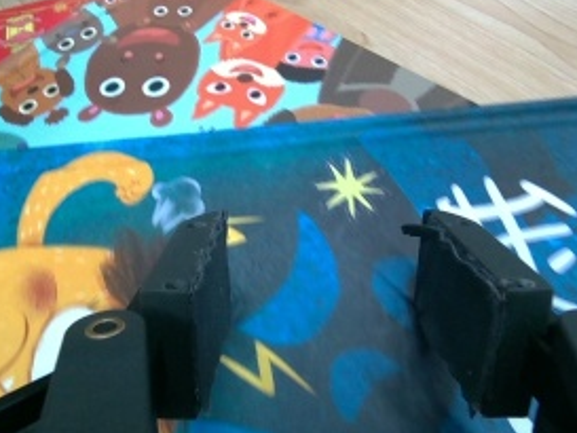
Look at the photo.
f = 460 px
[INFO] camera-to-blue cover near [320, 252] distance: 4.6 inches
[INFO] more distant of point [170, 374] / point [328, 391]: point [328, 391]
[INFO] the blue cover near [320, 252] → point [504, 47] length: 5.5 inches
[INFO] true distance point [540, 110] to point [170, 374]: 5.1 inches
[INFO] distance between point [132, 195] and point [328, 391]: 2.9 inches
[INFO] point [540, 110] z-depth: 5.4 inches
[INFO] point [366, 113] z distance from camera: 6.0 inches
